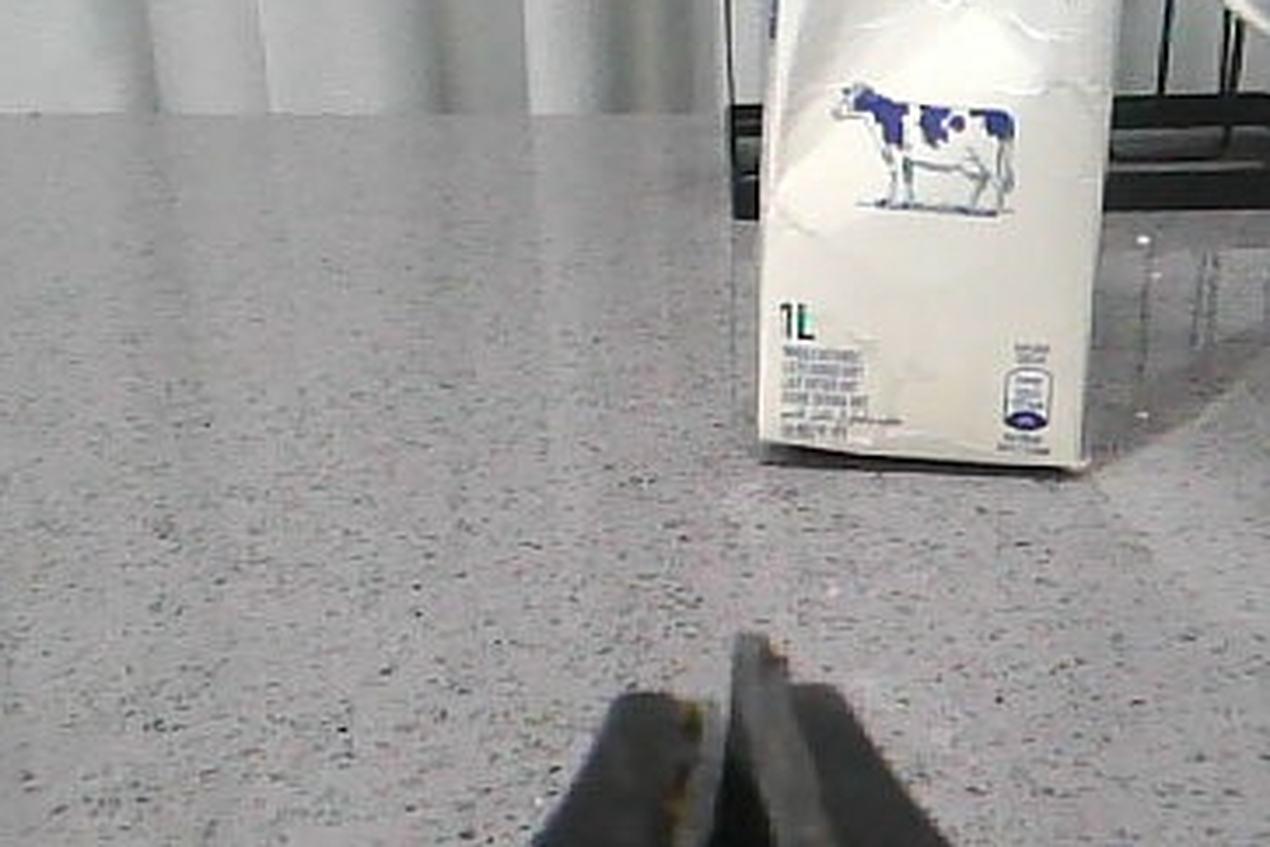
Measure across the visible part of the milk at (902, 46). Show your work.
Actual size ≈ 7.1 cm
Edges: (771, 35), (1113, 64)
Size in the image = √((1113 − 771)² + (64 − 35)²) = 343 px
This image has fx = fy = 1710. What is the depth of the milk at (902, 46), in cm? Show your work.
Distance from the camera = focal length × actual size ÷ size in the image = 1710 × 7.1 ÷ 343 = 35.4 cm
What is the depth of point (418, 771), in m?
0.285
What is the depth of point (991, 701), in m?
0.302
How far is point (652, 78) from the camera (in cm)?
77.9
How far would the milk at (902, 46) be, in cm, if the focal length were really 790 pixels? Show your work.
Distance from the camera = focal length × actual size ÷ size in the image = 790 × 7.1 ÷ 343 = 16.4 cm
